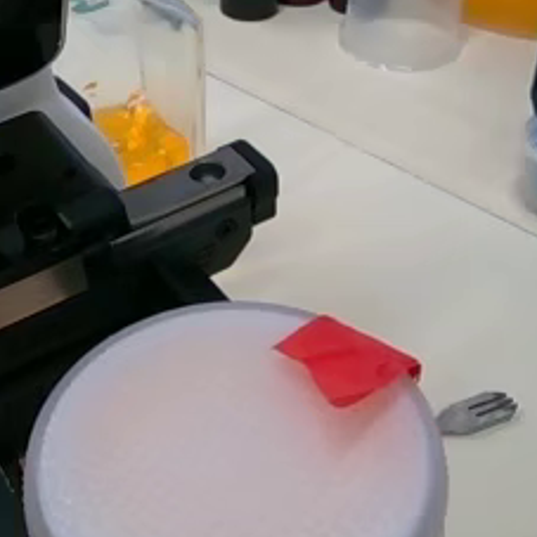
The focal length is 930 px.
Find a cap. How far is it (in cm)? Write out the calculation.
Location: (235, 533)
Opposite edges: (29, 525), (441, 525)
Span in the image = 441 − 29 = 412 px
Physical span ≈ 3.8 cm
Distance = focal length × physical span ÷ span in the image = 930 × 3.8 ÷ 412 = 8.6 cm
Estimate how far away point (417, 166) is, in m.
0.46
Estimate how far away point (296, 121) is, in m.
0.49
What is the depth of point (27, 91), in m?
0.14
